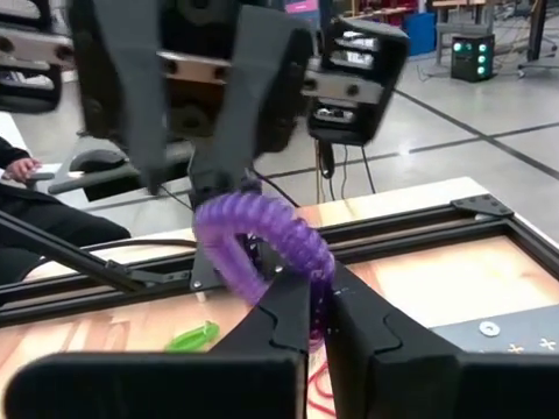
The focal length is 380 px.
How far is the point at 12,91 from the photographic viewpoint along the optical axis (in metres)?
0.16

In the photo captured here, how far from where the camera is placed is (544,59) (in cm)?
424.9

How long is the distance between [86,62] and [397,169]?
2786 millimetres

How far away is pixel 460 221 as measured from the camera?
534 millimetres

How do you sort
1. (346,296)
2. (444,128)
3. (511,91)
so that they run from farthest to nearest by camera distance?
(511,91)
(444,128)
(346,296)

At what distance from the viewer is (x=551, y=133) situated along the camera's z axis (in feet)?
9.50

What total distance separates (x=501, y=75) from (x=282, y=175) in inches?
133.46

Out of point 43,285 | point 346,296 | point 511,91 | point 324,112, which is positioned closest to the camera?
point 346,296

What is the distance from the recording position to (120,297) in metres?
0.50

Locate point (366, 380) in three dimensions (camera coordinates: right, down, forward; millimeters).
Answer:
(14, 28, 62)

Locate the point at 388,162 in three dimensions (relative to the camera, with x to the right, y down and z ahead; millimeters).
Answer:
(829, -359, 2881)

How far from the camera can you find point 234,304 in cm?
47.5

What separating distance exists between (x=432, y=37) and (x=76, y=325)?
5718 mm

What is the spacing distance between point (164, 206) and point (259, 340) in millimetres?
2700

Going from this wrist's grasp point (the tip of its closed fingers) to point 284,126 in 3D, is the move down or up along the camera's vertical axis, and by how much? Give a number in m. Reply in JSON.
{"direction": "up", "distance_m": 0.055}

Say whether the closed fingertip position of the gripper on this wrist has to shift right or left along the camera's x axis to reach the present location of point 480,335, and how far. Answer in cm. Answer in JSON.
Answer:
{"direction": "right", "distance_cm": 9.5}

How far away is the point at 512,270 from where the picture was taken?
451 millimetres

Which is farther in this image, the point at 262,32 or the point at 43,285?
the point at 43,285

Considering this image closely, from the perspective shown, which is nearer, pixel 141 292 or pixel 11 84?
pixel 11 84

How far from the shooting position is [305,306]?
0.07 meters

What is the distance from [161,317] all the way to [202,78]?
39.0 cm

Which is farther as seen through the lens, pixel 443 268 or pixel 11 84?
pixel 443 268

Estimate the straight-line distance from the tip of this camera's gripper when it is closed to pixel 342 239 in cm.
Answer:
44.5

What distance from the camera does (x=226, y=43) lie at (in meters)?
0.15

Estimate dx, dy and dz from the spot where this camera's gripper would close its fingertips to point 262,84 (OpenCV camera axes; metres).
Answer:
(-0.017, -0.068, 0.040)

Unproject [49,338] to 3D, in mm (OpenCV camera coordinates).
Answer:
(-291, 163, 472)

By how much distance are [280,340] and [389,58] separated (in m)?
0.15
